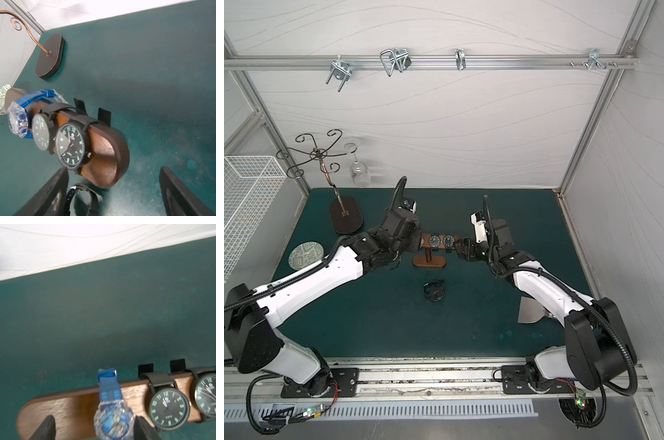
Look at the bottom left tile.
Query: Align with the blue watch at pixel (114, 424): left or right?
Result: Easy: right.
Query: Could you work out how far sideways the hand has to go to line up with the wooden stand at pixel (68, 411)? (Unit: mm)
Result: Estimate: 26 mm to the left.
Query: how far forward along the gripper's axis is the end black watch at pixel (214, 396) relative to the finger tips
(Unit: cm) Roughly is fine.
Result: Roughly 4 cm.
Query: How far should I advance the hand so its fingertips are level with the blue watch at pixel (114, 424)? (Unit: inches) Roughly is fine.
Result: 1 in in the pointing direction.
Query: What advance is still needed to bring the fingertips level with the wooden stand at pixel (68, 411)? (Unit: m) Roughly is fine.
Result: 0.04 m forward.
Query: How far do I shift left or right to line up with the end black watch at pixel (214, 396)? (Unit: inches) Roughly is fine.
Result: For the end black watch at pixel (214, 396): 5 in to the right.
